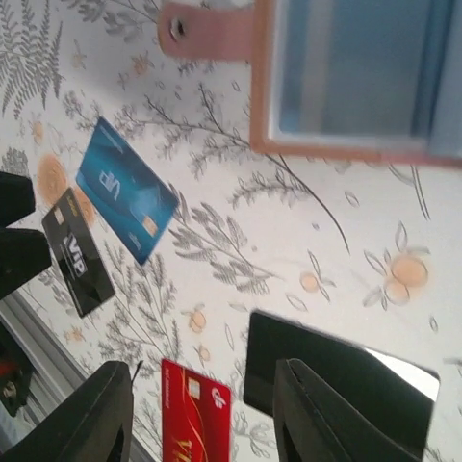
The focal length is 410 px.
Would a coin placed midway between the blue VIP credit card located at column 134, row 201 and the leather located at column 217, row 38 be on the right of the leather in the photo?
No
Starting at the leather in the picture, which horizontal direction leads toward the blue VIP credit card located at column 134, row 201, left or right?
Left
